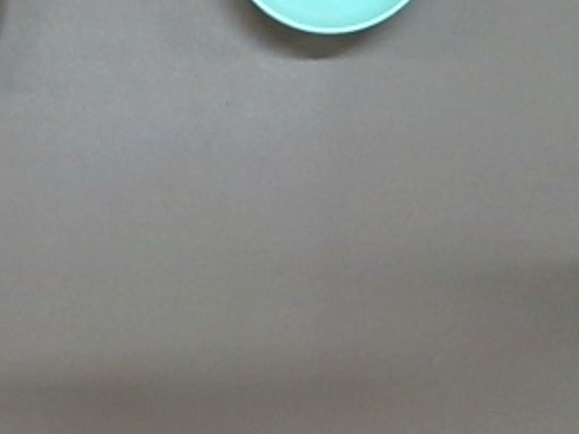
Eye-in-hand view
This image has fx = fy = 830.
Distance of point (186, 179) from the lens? Roughly 57.0 cm
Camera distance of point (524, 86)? Roughly 60.2 cm
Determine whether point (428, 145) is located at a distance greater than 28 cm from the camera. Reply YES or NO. YES
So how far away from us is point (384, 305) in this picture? Roughly 59.3 cm
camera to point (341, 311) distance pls Roughly 58.9 cm
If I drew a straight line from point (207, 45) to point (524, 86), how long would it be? Roughly 21.9 cm
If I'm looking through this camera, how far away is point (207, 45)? Roughly 56.9 cm
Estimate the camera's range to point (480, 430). Roughly 60.7 cm
